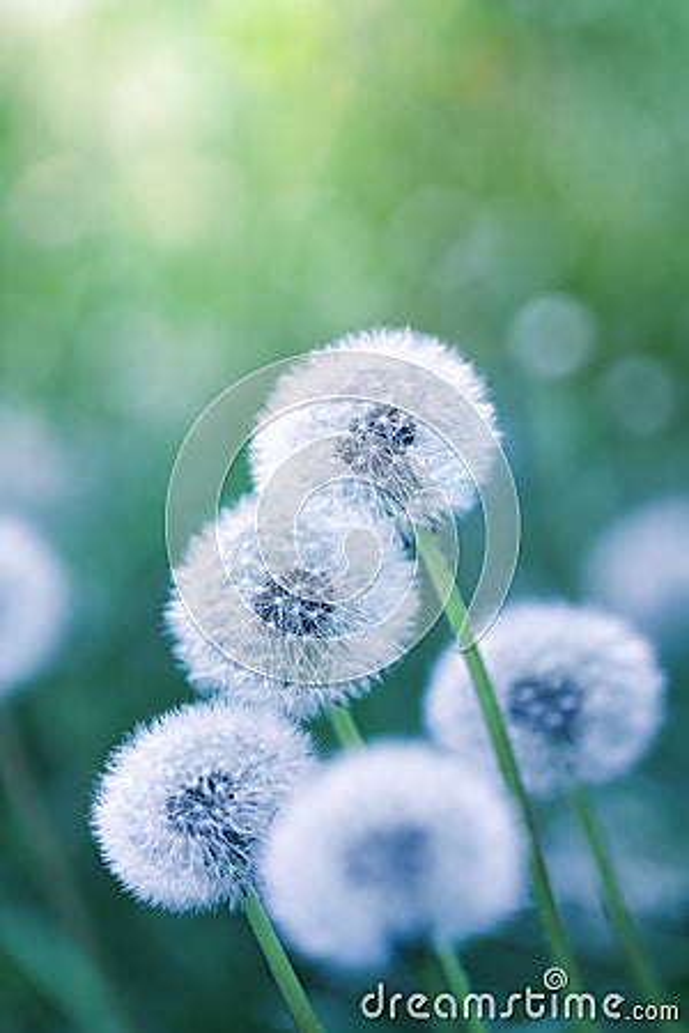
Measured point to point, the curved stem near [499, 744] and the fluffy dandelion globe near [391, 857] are 2 in apart.
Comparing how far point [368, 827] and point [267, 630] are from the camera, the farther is point [267, 630].
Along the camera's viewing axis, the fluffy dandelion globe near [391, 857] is 15 in out.
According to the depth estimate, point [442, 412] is 18 in from the camera.
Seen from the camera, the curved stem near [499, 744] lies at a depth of 17 in.
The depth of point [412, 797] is 15 in.
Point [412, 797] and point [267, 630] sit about 3 in from each other.
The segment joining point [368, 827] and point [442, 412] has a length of 4 in.
